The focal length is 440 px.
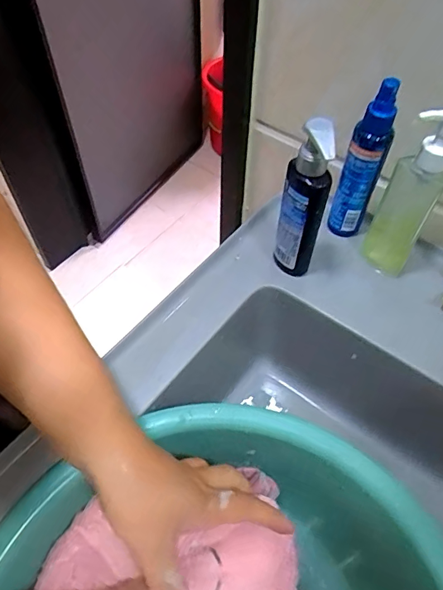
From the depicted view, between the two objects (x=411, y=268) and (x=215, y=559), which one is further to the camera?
(x=411, y=268)

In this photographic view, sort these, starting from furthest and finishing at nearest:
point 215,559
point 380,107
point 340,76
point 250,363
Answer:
point 250,363 → point 340,76 → point 380,107 → point 215,559

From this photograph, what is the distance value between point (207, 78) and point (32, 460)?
169.1 centimetres

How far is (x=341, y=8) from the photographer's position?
30.2cm

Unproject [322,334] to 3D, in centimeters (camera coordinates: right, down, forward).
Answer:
(10.5, 4.1, 45.5)

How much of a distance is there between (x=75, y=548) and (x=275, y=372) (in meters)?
0.28

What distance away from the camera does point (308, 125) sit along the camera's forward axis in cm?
34.4

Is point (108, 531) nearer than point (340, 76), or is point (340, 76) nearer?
point (108, 531)

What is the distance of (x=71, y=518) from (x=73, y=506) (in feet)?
0.03

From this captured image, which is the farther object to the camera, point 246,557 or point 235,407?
point 235,407

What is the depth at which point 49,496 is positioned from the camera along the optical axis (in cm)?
33.5

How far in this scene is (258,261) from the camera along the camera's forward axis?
0.48 m

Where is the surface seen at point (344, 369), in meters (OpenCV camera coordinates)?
(0.131, 0.079, 0.468)

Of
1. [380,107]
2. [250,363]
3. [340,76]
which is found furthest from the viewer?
[250,363]

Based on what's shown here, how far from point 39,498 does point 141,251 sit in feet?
4.55

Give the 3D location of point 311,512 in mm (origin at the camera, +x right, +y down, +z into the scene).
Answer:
(80, 194, 391)

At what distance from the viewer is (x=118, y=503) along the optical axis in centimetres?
25.3

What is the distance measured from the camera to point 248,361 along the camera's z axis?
1.754 feet

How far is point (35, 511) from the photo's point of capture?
33.2 cm

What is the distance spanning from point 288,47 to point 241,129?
0.14 metres

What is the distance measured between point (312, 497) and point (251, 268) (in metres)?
0.23

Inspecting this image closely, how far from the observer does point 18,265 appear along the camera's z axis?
28.1cm

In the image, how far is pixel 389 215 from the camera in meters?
0.42
